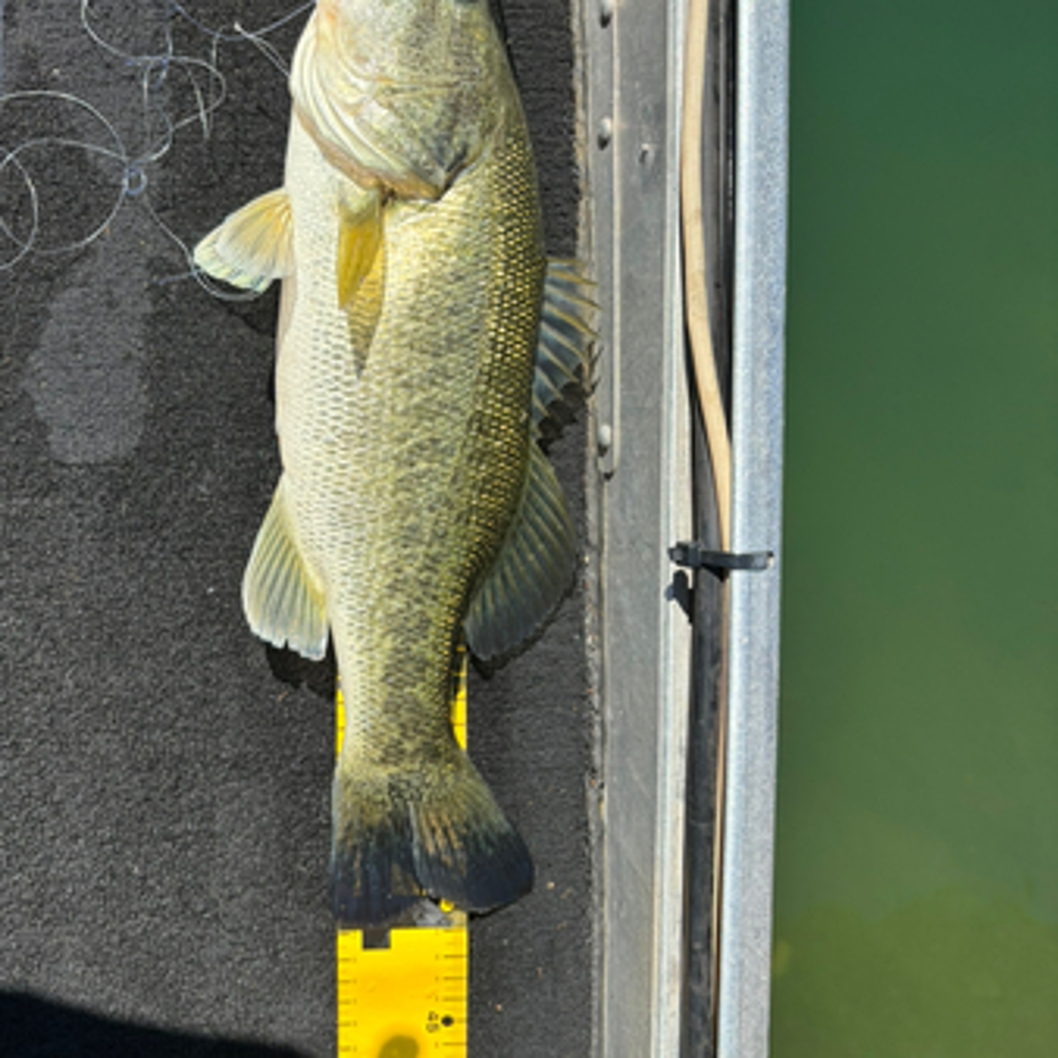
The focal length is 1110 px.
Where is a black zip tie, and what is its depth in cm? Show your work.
Position in the image: (718, 558)
Edges: (668, 552), (771, 564)
Size in pixels = sqrt((771 - 668)^2 + (564 - 552)^2) = 104 px
Physical size ≈ 4.1 cm
Distance from the camera = focal length * physical size / size in pixels = 1110 * 4.1 / 104 = 43.8 cm
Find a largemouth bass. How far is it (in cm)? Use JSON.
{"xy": [411, 399], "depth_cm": 44.1}
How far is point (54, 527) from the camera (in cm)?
55.0
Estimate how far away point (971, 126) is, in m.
0.541
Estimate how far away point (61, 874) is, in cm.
54.8
